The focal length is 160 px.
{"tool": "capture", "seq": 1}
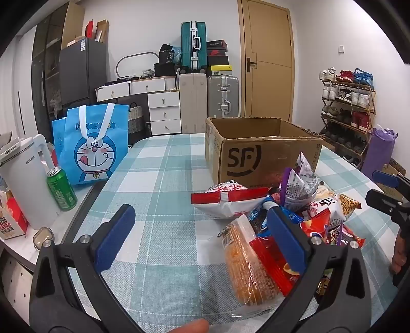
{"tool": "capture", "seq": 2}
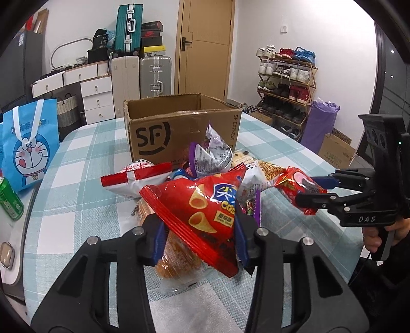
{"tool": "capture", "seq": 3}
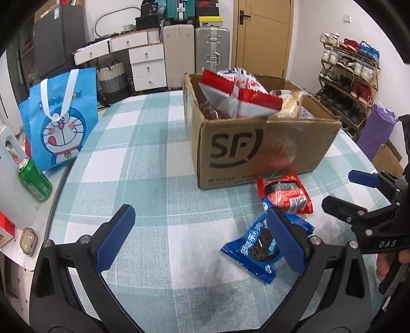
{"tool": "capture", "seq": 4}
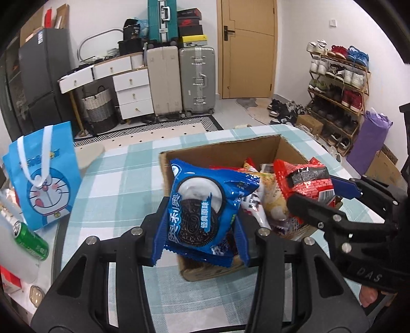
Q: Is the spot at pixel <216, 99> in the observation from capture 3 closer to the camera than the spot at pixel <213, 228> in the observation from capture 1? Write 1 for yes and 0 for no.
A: 1
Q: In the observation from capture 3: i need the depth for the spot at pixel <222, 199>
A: about 193 millimeters
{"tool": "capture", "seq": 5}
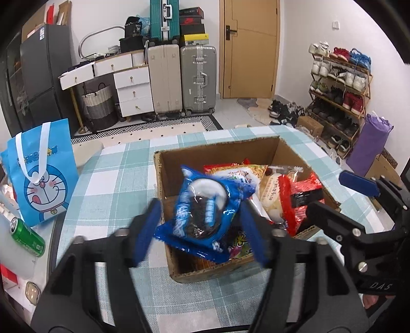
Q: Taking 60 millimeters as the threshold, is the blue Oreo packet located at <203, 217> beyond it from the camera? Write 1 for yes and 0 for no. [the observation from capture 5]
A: 1
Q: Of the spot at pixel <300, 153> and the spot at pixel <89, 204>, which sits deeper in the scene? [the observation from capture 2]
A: the spot at pixel <300, 153>
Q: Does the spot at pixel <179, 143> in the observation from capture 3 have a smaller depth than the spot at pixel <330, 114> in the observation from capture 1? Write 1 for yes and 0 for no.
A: 1
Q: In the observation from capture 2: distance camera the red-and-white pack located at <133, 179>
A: about 172 millimeters
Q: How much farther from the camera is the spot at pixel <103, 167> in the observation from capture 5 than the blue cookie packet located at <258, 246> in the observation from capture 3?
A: 225 millimeters
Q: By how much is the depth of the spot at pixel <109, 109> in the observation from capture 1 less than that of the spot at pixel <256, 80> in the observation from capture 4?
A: 1910 millimeters
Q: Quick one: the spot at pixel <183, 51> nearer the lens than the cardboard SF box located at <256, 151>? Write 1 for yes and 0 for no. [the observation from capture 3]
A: 0
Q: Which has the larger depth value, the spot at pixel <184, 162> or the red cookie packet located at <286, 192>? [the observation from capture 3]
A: the spot at pixel <184, 162>
